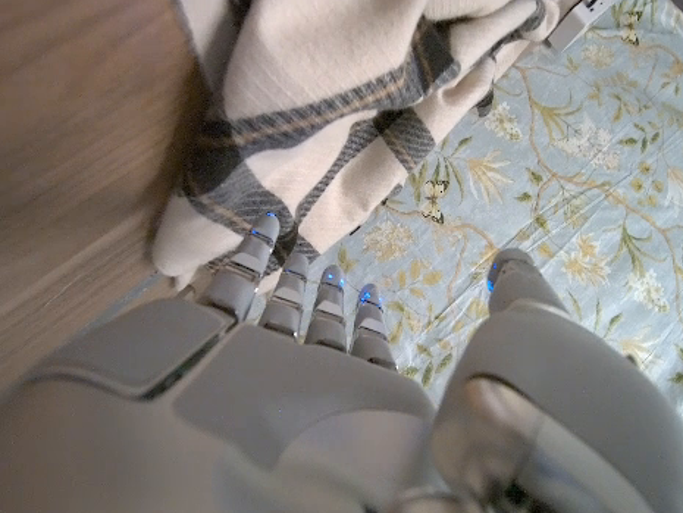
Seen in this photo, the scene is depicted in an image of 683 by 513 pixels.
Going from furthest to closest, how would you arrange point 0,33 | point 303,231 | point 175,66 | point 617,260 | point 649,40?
1. point 649,40
2. point 617,260
3. point 303,231
4. point 175,66
5. point 0,33

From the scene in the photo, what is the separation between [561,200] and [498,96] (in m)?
0.24

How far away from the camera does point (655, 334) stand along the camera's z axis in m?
0.60

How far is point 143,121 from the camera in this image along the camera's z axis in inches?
5.98

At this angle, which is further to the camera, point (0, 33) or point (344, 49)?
point (344, 49)

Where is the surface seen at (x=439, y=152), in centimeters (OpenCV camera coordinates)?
(19.4, -18.8, 63.6)

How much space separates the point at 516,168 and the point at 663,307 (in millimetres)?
390

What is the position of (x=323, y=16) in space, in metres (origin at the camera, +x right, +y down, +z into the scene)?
(-0.007, -0.091, 0.138)

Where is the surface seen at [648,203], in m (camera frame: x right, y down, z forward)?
(0.654, -0.104, 0.662)

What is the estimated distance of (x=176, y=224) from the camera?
20.2 centimetres

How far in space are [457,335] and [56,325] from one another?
52.5 centimetres

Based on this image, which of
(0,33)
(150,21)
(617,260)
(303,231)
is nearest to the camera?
(0,33)

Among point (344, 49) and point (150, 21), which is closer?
point (150, 21)

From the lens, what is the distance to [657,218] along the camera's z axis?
2.156ft

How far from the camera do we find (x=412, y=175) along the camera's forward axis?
0.62 metres

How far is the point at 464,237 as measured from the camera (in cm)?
60.2

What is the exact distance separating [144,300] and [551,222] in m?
0.68

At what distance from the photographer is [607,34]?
0.76 metres

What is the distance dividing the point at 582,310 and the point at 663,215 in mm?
294

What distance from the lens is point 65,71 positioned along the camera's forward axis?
116 mm

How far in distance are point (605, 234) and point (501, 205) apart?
0.755ft

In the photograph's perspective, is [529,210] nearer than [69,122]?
No

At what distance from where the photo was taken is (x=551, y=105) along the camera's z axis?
0.69m
